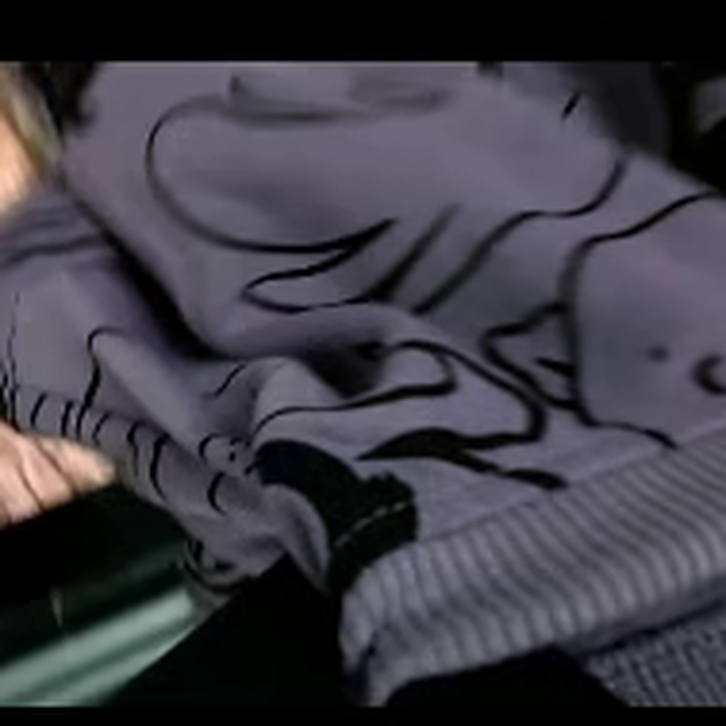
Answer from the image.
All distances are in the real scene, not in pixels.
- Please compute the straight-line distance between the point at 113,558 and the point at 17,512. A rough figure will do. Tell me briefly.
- Approximately 5 centimeters.
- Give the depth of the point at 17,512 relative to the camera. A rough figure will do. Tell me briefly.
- 38 centimeters from the camera.
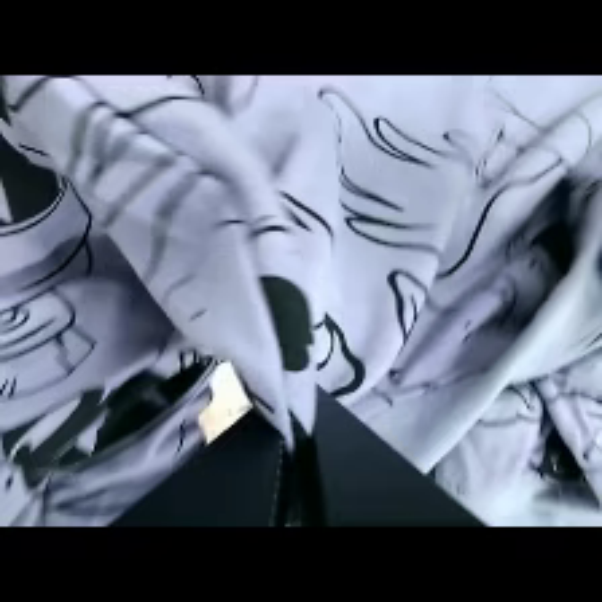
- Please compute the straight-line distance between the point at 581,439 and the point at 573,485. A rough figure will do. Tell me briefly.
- Approximately 4 centimeters.
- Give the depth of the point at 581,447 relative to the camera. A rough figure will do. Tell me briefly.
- 35 centimeters from the camera.
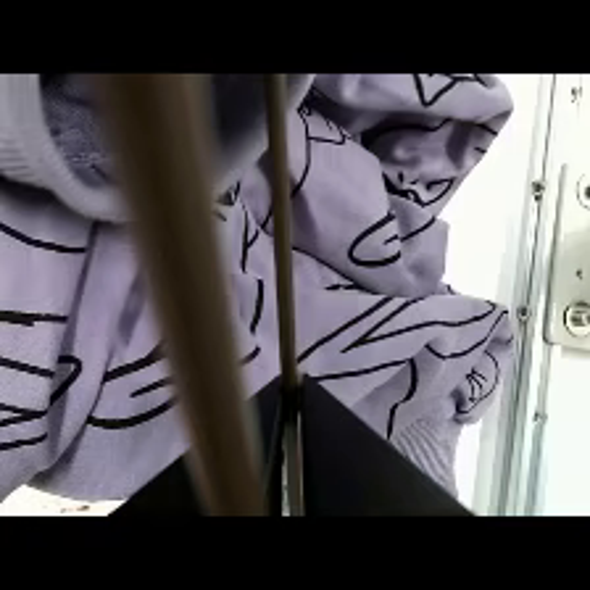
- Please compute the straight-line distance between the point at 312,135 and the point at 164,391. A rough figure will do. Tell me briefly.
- Approximately 12 centimeters.
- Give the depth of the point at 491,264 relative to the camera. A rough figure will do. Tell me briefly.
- 32 centimeters from the camera.
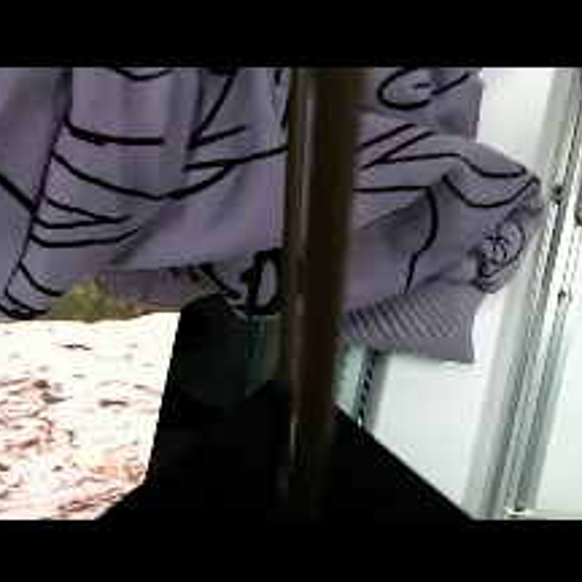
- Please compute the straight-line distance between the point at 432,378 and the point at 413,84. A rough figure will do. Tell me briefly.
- Approximately 15 centimeters.
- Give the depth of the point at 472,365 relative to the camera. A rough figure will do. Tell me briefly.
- 35 centimeters from the camera.
